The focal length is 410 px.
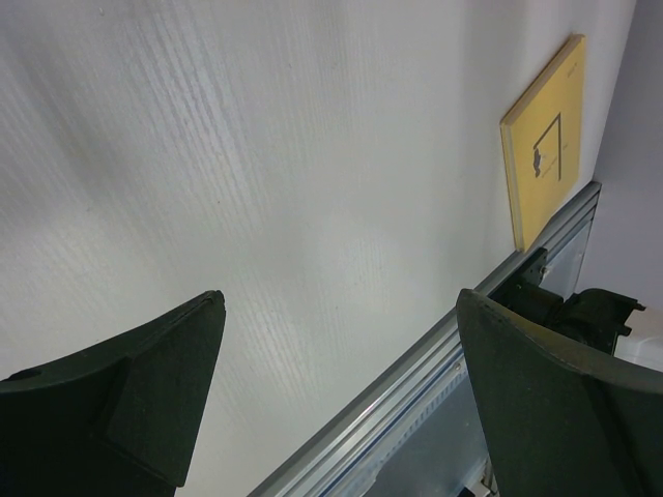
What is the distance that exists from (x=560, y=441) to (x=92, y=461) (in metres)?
0.09

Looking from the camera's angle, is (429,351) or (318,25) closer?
(318,25)

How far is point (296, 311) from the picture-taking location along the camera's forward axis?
29.7 centimetres

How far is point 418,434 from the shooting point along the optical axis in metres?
0.55

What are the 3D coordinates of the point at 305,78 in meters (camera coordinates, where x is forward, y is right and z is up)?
(0.229, -0.018, 0.097)

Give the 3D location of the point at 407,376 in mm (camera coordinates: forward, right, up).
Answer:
(461, 81, -145)

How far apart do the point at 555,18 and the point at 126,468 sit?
0.49 metres

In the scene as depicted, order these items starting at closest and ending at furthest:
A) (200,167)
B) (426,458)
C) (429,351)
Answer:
1. (200,167)
2. (429,351)
3. (426,458)

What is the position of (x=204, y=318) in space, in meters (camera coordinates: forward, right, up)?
(0.128, -0.042, -0.022)

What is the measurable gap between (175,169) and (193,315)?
0.11 m

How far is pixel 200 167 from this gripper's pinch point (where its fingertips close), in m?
0.11

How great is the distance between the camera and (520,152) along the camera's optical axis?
1.398 ft

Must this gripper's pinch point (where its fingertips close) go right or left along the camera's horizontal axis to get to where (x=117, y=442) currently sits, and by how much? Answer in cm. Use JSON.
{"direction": "left", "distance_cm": 4.4}

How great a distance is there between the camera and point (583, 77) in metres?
0.46

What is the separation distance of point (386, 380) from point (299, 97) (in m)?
0.31

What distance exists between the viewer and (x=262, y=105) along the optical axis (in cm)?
21.8

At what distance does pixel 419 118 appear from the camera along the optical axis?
1.019 ft

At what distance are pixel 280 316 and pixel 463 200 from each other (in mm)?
225

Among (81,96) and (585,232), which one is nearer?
(81,96)

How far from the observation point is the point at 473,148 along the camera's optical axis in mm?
382

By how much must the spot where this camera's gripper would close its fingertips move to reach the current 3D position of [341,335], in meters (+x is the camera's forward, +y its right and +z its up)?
(0.197, 0.003, -0.055)

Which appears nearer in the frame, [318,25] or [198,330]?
[198,330]

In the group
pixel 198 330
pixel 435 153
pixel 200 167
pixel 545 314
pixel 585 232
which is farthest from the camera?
pixel 585 232

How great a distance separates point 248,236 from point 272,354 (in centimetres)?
10.0

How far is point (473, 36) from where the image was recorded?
0.32 m

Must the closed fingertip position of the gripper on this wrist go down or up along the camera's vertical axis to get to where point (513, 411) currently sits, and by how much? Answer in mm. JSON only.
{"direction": "down", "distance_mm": 21}

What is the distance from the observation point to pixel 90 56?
160 millimetres
